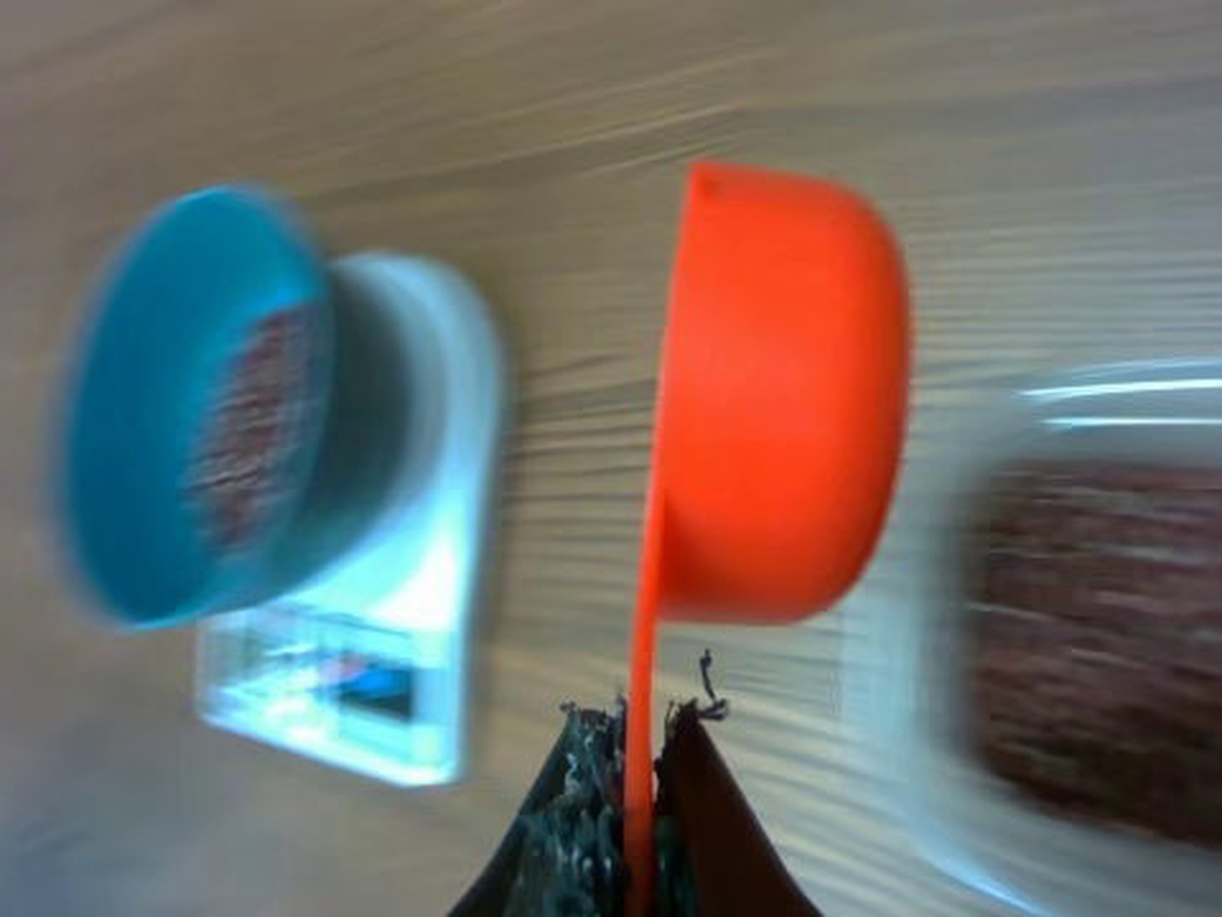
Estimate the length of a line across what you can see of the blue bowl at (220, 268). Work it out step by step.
Physical span ≈ 16.8 cm
Opposite edges: (147, 625), (244, 190)
Span in the image = sqrt((244 - 147)^2 + (625 - 190)^2) = 446 px
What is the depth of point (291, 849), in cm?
38.1
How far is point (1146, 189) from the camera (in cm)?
24.5
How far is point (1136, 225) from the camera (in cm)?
24.4
